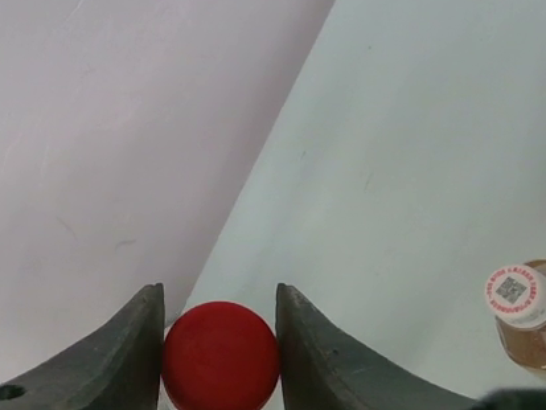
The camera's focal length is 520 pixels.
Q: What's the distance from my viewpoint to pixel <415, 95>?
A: around 63.3 centimeters
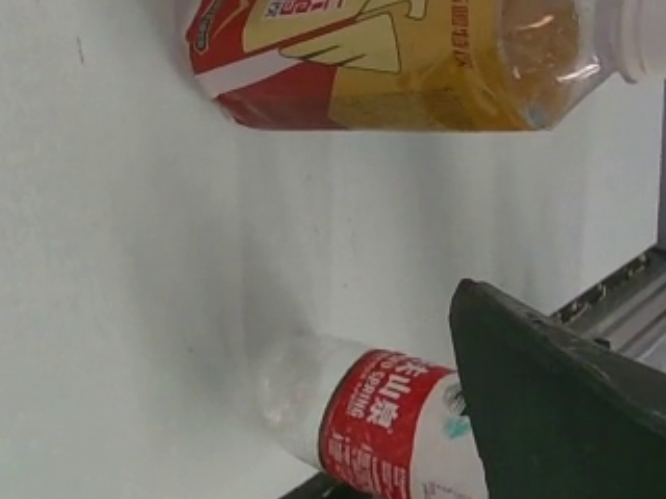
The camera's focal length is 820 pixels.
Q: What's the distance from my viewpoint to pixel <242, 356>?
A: around 39.0 centimeters
